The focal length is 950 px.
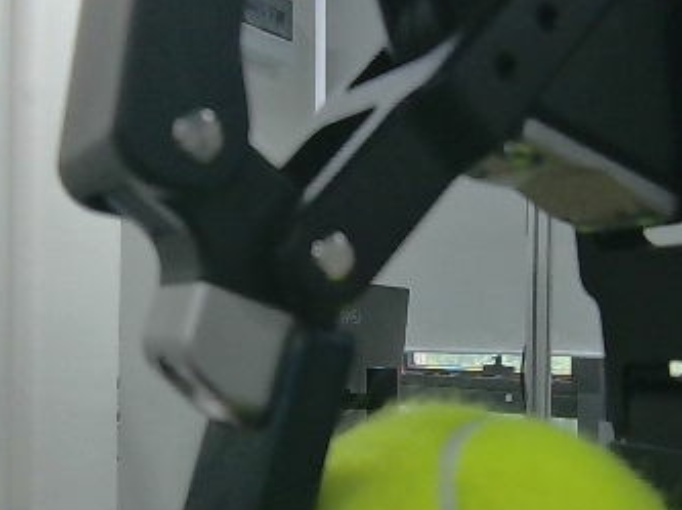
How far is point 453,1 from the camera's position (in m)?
0.12

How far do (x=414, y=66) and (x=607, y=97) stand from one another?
0.094 ft

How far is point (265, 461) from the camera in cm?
10.2

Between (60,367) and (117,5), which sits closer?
(117,5)

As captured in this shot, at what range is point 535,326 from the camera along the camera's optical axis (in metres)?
1.36

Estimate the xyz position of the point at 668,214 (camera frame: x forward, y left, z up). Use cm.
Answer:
(13.8, -4.8, 0.6)

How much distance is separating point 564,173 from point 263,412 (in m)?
0.06

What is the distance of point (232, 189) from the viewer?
0.336 ft

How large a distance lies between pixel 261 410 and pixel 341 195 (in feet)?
0.08

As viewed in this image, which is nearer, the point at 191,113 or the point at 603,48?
the point at 191,113

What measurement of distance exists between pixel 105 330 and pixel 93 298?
3.49 inches

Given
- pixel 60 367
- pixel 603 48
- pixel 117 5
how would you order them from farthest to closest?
pixel 60 367, pixel 603 48, pixel 117 5

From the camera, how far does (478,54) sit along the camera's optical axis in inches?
4.43

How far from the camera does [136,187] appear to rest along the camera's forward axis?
98mm

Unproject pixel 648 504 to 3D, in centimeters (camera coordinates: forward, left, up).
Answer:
(11.0, -3.7, -3.0)

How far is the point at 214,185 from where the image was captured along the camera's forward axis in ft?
0.33

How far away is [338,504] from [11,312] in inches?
96.21

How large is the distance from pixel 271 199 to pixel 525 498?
0.142 ft

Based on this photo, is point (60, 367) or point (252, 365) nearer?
point (252, 365)

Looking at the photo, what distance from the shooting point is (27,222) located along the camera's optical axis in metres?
2.42

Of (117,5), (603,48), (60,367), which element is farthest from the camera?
(60,367)

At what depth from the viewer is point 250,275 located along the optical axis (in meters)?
0.10

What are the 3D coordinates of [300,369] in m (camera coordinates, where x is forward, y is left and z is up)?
(0.105, 0.005, -0.013)
